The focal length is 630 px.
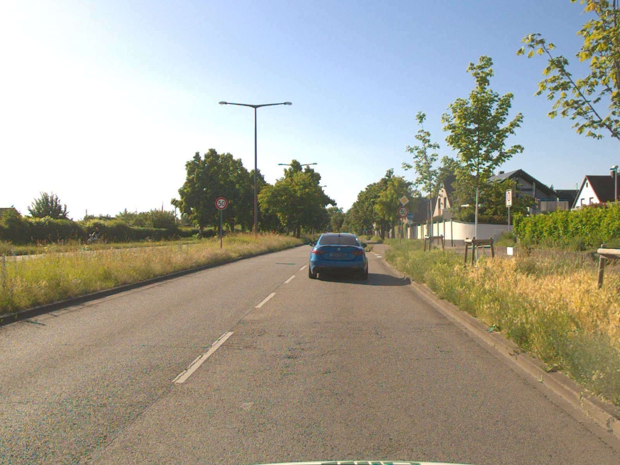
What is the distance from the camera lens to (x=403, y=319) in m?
11.0

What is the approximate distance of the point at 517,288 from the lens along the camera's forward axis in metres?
10.6

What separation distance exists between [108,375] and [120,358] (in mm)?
922

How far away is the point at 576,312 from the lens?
288 inches

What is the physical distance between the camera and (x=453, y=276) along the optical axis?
47.5 feet

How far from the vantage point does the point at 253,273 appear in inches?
864

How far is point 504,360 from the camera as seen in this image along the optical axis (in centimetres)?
757

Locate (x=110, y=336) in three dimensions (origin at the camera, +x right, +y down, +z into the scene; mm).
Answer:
(-2852, 1415, 9092)

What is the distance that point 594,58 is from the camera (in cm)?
847

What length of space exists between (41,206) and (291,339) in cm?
6851

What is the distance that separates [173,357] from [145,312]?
4326 millimetres

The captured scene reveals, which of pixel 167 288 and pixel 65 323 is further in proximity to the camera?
pixel 167 288

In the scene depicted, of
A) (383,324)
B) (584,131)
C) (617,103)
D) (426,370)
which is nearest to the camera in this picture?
(426,370)

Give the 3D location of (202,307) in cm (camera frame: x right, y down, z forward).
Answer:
(-211, 140, 1238)

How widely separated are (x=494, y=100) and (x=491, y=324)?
881 centimetres

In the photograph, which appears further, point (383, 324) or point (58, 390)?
point (383, 324)

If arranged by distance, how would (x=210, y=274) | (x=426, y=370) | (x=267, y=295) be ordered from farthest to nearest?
1. (x=210, y=274)
2. (x=267, y=295)
3. (x=426, y=370)

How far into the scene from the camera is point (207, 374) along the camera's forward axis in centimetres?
673

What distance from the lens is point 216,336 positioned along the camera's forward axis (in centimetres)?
910

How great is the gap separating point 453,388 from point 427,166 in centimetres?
2000

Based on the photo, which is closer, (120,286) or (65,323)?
(65,323)

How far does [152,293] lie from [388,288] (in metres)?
6.22

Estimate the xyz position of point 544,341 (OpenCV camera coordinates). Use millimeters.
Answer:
(2724, 1214, 7163)
